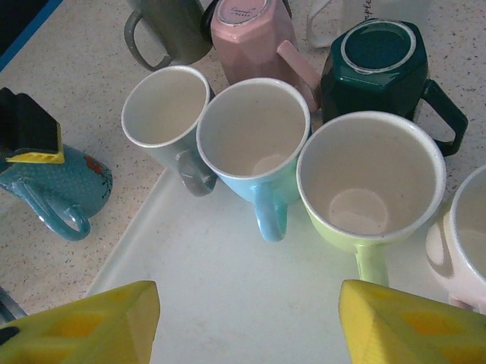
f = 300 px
* **the dark green mug at (x=375, y=71) left-right offset relative to the gripper:** right 8.3 cm
* **end effector tip to the yellow-green mug at (x=372, y=168) distance:** 17.5 cm
* **camera range to the cream mug at (x=456, y=238):** 14.8 cm
* **the dark green mug at (x=375, y=71) forward offset from the jaw tips along the approach axis:** 13.6 cm
* **wrist-cam vertical offset from the gripper axis to the dark green mug at (x=375, y=71):** up 5.4 cm
* **the cream mug at (x=456, y=238) side relative to gripper (left/right):** right
